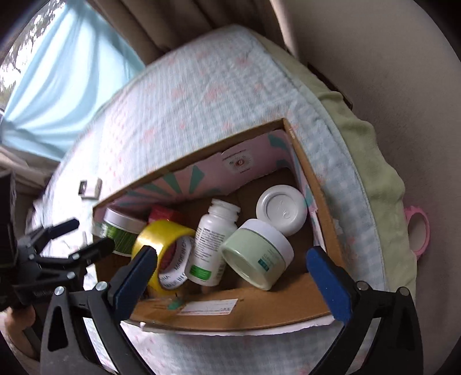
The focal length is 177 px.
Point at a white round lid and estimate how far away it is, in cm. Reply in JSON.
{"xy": [281, 209], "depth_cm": 17.4}
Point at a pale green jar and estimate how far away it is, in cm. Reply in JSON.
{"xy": [258, 254], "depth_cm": 15.3}
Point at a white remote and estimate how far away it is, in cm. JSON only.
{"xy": [91, 188], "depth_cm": 39.4}
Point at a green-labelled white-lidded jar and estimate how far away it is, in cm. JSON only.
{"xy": [121, 229], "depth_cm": 21.4}
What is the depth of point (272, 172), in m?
0.228
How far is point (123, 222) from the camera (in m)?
0.217
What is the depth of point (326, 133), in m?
0.211
